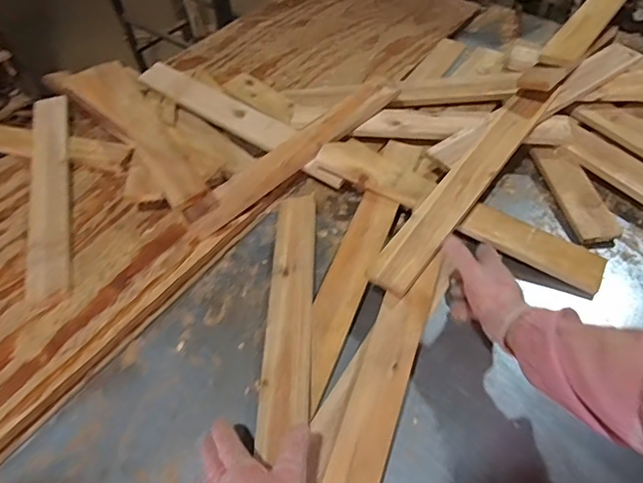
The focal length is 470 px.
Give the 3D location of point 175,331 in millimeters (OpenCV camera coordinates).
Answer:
(-204, 125, 660)

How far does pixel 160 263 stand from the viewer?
28.02 inches

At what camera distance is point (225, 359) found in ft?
2.08

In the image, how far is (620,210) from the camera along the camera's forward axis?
76.0 cm

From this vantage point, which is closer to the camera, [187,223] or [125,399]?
[125,399]

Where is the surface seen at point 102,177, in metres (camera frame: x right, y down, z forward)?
(-0.383, -0.112, 0.826)

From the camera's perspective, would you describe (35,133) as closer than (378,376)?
No

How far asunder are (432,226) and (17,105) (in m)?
1.56

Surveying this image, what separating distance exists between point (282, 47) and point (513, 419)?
2.945 ft

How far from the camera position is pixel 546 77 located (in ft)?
2.53

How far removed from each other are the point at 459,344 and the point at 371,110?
43.1 centimetres

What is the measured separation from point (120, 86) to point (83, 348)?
0.52m

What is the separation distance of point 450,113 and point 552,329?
481 mm

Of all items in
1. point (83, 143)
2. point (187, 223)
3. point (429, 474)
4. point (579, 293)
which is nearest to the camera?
point (429, 474)

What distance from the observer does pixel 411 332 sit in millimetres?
608

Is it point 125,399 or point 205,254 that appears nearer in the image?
point 125,399

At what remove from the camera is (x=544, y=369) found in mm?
481

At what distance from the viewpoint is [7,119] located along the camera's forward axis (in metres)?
1.57

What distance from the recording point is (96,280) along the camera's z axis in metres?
0.69

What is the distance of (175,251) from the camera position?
0.72 m

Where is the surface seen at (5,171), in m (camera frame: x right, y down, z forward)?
(-0.561, -0.123, 0.838)

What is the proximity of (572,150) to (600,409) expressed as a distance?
0.50 metres

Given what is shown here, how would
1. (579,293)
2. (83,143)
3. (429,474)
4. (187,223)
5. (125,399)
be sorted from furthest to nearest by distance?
1. (83,143)
2. (187,223)
3. (579,293)
4. (125,399)
5. (429,474)
